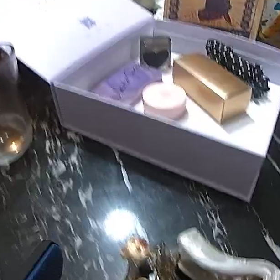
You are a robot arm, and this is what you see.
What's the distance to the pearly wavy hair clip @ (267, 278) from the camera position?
Around 15.4 centimeters.
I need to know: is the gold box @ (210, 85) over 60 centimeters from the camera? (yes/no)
No.
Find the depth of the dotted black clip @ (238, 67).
Around 33.7 centimeters.
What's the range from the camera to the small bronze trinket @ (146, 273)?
Around 18.5 centimeters.
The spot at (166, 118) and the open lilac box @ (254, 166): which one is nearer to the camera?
The open lilac box @ (254, 166).
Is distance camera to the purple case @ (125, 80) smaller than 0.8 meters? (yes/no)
Yes.
